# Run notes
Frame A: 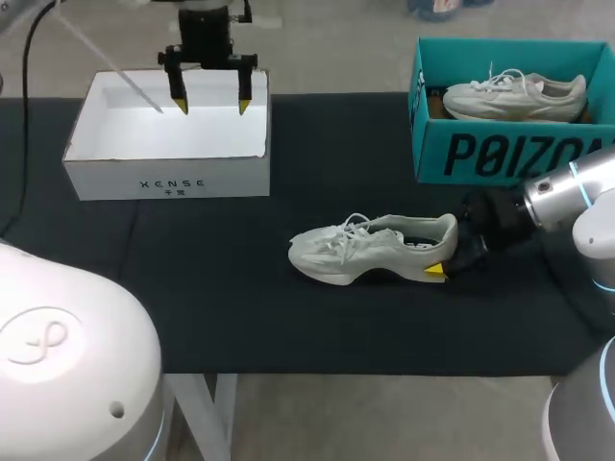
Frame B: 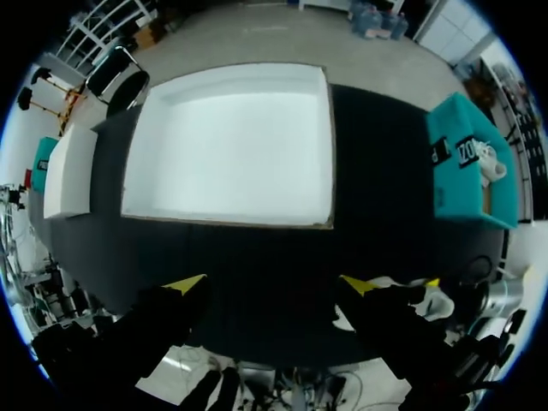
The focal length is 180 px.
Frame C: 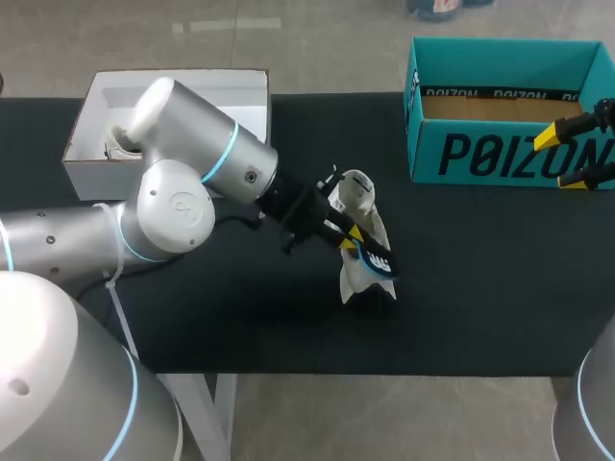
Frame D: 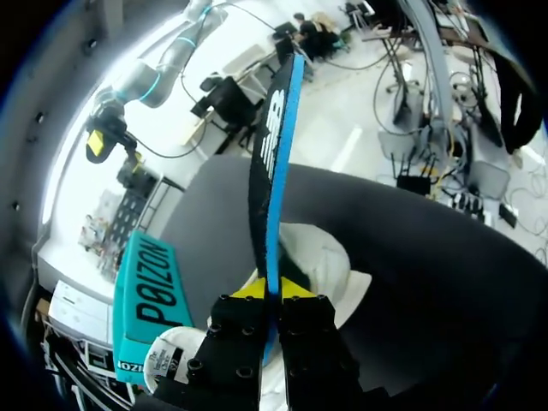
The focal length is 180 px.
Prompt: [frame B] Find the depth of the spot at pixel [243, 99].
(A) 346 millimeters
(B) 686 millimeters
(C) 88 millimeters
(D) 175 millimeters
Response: A

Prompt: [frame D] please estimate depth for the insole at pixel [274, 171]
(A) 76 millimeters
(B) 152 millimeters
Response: A

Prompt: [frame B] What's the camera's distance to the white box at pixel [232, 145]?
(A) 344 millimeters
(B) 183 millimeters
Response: A

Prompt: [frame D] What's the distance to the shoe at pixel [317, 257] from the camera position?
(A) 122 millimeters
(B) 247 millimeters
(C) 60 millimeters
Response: A

